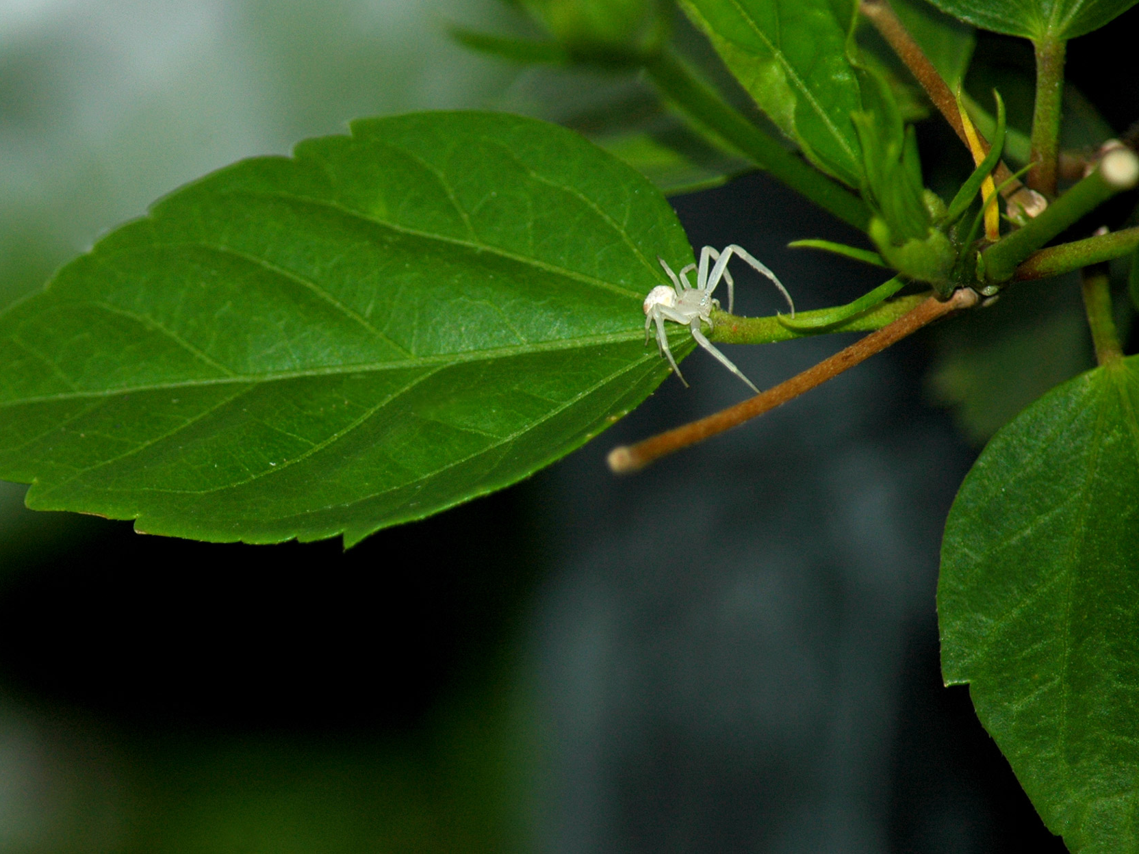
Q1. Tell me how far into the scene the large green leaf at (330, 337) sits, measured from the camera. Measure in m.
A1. 0.124

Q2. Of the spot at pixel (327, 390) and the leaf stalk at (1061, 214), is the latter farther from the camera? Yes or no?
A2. no

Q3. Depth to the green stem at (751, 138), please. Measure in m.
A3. 0.111

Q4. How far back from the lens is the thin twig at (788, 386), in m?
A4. 0.107

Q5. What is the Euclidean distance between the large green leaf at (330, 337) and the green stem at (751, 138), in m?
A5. 0.040

